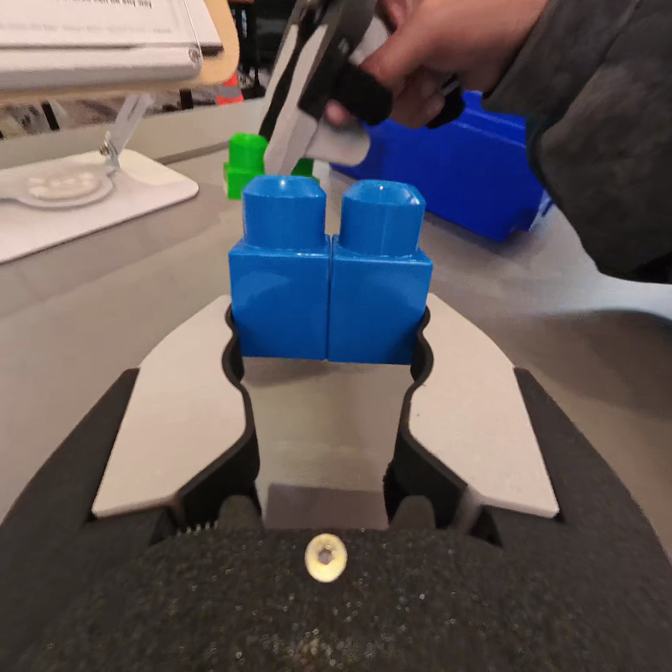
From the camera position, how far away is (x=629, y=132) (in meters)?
0.201

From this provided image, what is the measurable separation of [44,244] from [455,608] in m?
0.372

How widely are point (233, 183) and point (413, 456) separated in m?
0.212

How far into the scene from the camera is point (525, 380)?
0.283 feet

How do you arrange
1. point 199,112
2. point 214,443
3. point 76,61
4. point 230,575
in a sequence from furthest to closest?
point 199,112, point 76,61, point 214,443, point 230,575

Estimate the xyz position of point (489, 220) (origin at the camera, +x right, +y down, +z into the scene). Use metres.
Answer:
(0.173, -0.131, 0.381)

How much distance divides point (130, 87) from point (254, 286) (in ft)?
0.902

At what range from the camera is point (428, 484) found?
7.1cm

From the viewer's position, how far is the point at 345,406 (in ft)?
0.720

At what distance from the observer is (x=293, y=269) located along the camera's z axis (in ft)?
0.339

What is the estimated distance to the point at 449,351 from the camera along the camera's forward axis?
0.313 ft

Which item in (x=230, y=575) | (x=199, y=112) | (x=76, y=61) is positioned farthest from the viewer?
(x=199, y=112)

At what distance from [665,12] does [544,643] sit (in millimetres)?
280

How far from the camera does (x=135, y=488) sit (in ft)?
0.205

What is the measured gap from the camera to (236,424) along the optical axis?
7.4 centimetres

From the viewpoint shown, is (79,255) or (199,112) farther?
(199,112)

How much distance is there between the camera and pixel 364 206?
97 millimetres

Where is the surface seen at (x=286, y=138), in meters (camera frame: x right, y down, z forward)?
(-0.029, -0.117, 0.195)

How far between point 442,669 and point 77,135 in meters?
0.639

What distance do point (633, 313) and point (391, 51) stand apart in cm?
32.4

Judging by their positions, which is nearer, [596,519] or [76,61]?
[596,519]

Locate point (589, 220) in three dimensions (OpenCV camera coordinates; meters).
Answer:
(0.188, -0.086, 0.251)

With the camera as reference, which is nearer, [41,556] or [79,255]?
[41,556]
